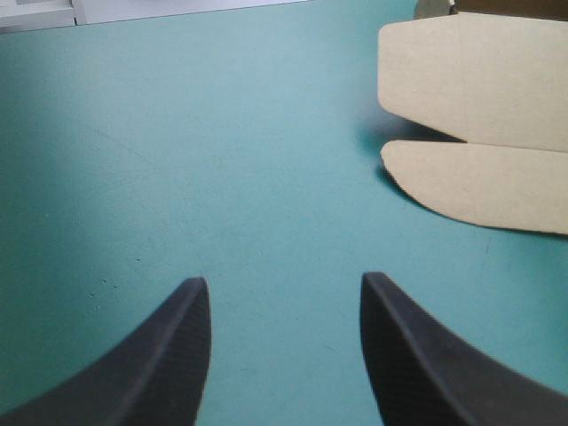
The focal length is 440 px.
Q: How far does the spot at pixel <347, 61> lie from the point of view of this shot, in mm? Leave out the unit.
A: 594
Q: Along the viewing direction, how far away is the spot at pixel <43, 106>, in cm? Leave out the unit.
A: 47.5
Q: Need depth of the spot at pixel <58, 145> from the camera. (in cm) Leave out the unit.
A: 43.9
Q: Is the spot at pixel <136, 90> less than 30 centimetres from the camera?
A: No
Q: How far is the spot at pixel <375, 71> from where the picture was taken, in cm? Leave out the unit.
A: 58.2
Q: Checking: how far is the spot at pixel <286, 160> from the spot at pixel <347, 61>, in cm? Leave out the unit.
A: 21.8
